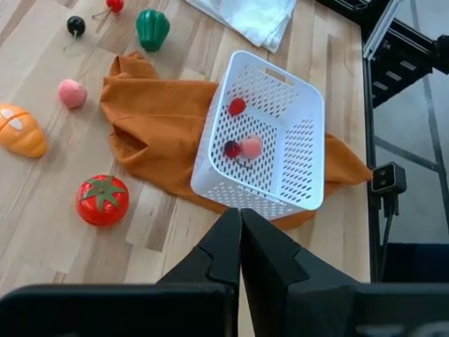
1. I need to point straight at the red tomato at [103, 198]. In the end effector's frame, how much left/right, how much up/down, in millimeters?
126 millimeters left, 76 millimeters down.
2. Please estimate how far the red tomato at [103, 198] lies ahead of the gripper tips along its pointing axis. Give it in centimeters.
Around 18.2 centimeters.
